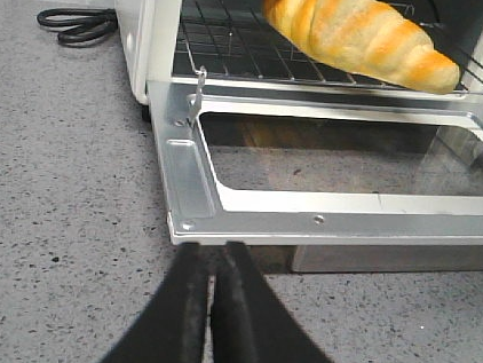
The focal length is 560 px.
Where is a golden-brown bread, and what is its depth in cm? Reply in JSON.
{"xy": [349, 31], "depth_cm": 38.5}
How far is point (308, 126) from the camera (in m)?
0.476
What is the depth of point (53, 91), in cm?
46.2
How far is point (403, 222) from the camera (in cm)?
31.9
